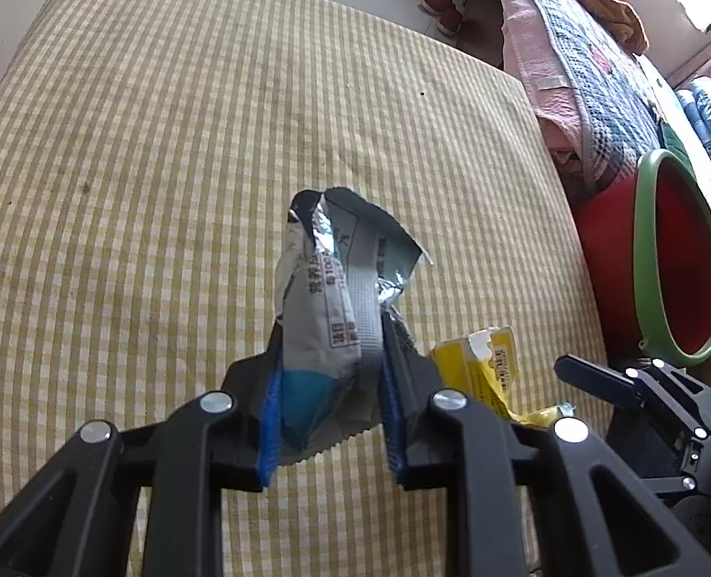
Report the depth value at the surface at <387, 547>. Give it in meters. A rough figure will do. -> 0.20 meters
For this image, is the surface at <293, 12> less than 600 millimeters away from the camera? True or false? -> true
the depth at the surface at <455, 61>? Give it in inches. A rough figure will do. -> 16 inches
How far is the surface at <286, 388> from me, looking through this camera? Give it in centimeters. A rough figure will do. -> 10 centimeters
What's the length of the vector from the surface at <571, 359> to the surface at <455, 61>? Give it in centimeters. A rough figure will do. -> 36 centimeters
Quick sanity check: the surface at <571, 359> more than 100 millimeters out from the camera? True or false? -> true
